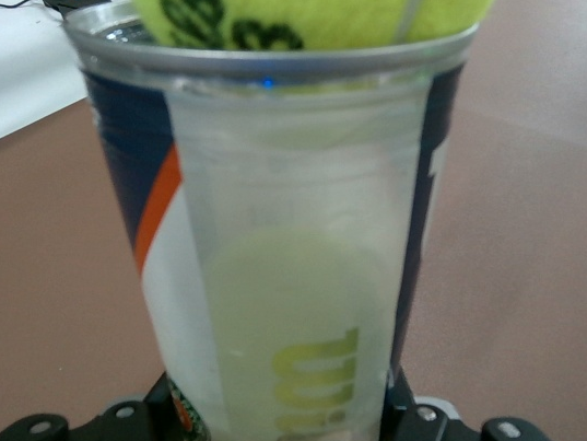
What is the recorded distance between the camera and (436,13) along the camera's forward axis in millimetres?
72

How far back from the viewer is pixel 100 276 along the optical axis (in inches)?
11.97

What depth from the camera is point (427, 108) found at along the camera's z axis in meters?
0.082

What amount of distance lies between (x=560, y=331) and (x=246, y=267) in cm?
24.4

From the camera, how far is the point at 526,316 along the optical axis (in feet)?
0.842

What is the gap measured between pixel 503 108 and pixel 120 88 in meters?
0.436

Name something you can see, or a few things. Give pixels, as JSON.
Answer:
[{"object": "clear can", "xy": [290, 232]}]

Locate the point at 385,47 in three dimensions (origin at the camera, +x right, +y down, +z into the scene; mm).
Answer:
(16, -29, 71)

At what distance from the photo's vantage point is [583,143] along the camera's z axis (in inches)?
14.77

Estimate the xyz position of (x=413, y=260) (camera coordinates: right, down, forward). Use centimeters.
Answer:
(3.3, 1.1, 11.5)

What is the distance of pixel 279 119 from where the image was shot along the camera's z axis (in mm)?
72

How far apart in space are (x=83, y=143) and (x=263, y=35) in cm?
40.4

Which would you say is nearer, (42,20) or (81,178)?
(81,178)

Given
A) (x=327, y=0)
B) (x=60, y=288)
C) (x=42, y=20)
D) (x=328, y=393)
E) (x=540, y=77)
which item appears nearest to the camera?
(x=327, y=0)

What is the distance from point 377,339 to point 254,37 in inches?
2.79

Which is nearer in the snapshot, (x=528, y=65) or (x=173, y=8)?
(x=173, y=8)

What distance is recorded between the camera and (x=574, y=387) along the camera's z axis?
0.736ft

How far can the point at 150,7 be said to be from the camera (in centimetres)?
7.6
